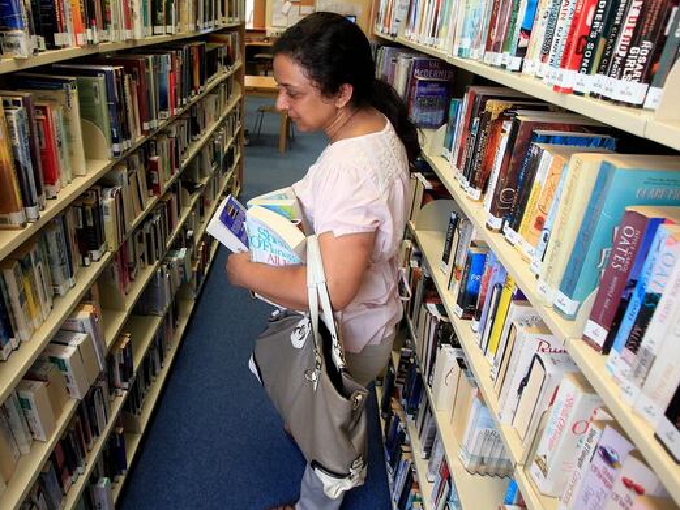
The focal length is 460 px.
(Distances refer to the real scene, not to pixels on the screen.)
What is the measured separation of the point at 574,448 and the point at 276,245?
2.62ft

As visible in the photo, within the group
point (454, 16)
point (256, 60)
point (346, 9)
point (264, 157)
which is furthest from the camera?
point (256, 60)

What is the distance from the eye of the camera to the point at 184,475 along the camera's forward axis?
6.45ft

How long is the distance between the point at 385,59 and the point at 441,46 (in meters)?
1.18

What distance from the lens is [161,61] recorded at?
1.98 metres

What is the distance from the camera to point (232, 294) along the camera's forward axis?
3237 mm

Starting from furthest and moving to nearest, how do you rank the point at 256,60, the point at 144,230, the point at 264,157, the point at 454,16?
1. the point at 256,60
2. the point at 264,157
3. the point at 144,230
4. the point at 454,16

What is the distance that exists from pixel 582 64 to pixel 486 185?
19.6 inches

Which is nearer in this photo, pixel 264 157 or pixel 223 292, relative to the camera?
pixel 223 292

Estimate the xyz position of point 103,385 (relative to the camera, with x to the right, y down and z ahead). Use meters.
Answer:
(-0.86, 0.47, 1.58)

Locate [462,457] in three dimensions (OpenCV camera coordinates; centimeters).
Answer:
(33, 57, 140)

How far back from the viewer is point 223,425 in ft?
7.30

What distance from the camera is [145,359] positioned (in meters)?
2.12

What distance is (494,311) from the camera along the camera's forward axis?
50.6 inches

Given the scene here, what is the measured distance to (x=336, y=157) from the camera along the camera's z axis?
126 centimetres

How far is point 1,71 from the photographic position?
0.90 metres

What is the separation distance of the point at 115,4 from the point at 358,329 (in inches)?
53.9

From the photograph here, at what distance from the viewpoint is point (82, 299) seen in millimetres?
1418

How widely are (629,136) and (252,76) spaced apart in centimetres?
707

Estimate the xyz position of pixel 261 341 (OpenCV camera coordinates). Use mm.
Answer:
(-260, 276, 1475)

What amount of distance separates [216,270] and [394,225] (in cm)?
251

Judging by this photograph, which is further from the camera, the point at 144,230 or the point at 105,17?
the point at 144,230

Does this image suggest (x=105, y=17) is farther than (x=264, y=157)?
No
